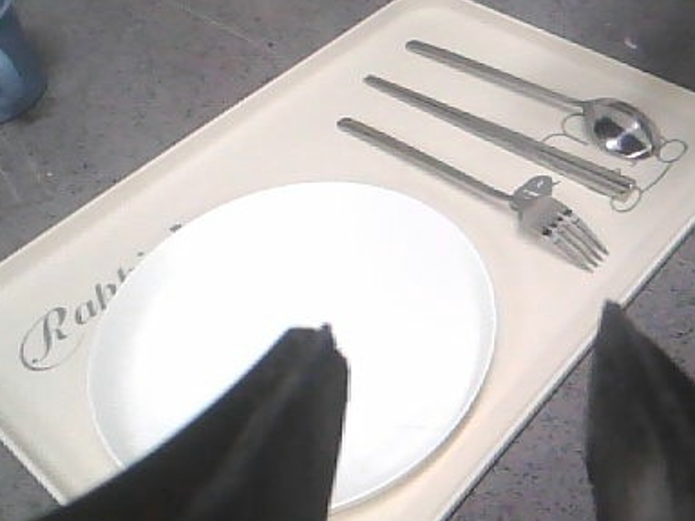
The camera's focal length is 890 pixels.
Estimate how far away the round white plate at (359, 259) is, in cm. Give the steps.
Real size ≈ 17.9 cm
Edge pixels: (115, 298), (484, 373)
Apparent size = √((484 − 115)² + (373 − 298)²) = 377 px
Distance from the camera = focal length × real size / apparent size = 890 × 17.9 / 377 = 42.3 cm
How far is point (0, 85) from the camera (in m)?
0.53
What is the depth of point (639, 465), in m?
0.10
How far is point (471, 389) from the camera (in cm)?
38.6
